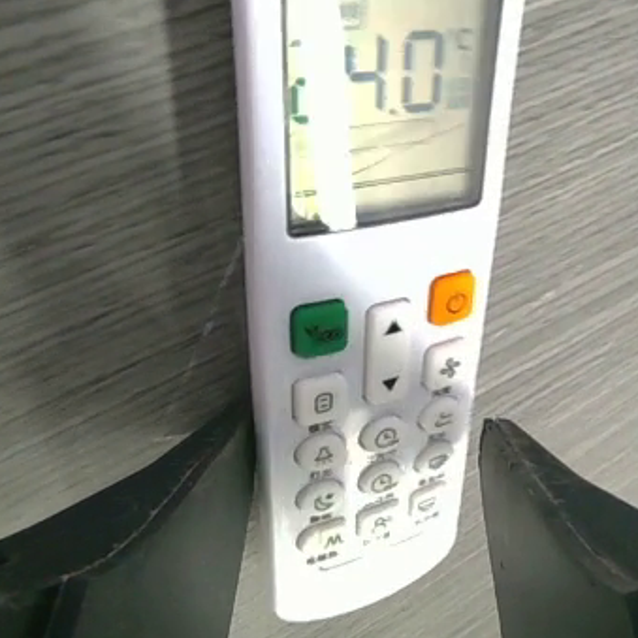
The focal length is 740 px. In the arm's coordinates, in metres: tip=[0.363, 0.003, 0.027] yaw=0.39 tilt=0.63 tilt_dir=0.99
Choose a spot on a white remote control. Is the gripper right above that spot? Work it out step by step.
White remote control: at (384, 228)
Where the gripper would land: (363, 429)
Error right in the picture ≈ 0.000 m
Error up in the picture ≈ 0.045 m
Picture right, in the arm's axes = (cos(yaw), sin(yaw)) = (cos(0.39), sin(0.39)) = (0.925, 0.380)
Picture up, in the arm's axes = (-sin(yaw), cos(yaw)) = (-0.380, 0.925)
Move = error right × picture right + error up × picture up = 0.000 × (0.925, 0.380) + 0.045 × (-0.380, 0.925) = (-0.017, 0.042) m
Target = tip + move = (0.363, 0.003) + (-0.017, 0.042) = (0.346, 0.045) m
Length of the move = √((-0.017)² + 0.042²) = 0.045 m
Lined up (within 0.02 m)? 0.045 ≥ 0.02, so no
